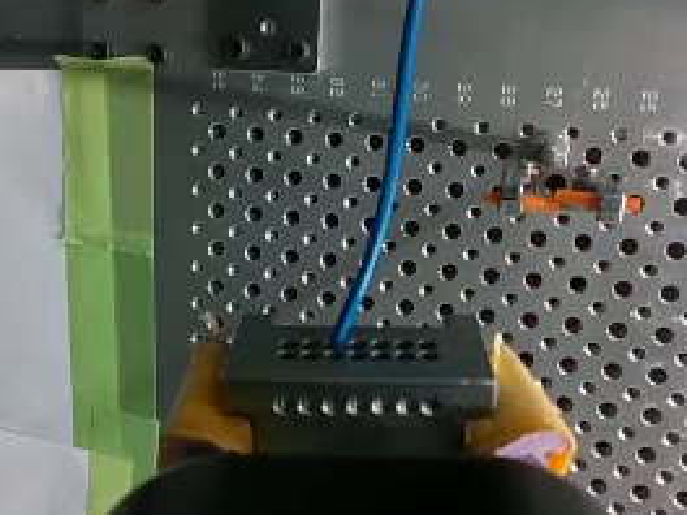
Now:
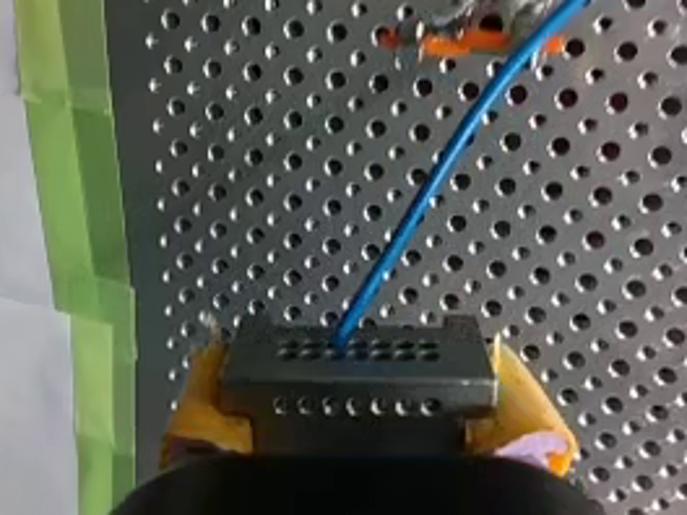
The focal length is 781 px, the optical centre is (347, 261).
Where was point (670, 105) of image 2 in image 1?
[674, 250]
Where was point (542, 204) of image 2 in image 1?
[562, 336]
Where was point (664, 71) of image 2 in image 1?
[668, 220]
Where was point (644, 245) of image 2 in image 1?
[656, 375]
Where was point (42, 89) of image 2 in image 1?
[85, 233]
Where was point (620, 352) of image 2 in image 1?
[640, 478]
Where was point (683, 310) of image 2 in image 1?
out of view
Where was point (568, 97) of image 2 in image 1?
[584, 242]
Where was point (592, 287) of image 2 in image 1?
[610, 415]
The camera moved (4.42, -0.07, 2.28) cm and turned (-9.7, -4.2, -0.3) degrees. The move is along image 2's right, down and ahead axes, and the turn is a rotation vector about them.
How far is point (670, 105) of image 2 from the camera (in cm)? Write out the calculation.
Match in image 1: (674, 250)
Lens distortion: small
With the camera's turn undone = (674, 250) rotated by (9.7, 4.2, 0.3) degrees = (750, 115)
Disparity in x = 750 - 670 = 80 px
Pixels from centre = 750 - 347 = 403 px
Depth = (focal length × move right - pixels from centre × move ahead) / disparity = (781 × 4.42 - 403 × 2.28) / 80 = (3452.02 - 918.84) / 80 = 2533.18 / 80 = 31.7 cm
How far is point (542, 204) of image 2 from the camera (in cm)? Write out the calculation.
Match in image 1: (562, 336)
Lens distortion: small
With the camera's turn undone = (562, 336) rotated by (9.7, 4.2, 0.3) degrees = (625, 205)
Disparity in x = 625 - 542 = 83 px
Pixels from centre = 625 - 347 = 278 px
Depth = (focal length × move right - pixels from centre × move ahead) / disparity = (781 × 4.42 - 278 × 2.28) / 83 = (3452.02 - 633.84) / 83 = 2818.18 / 83 = 34.0 cm
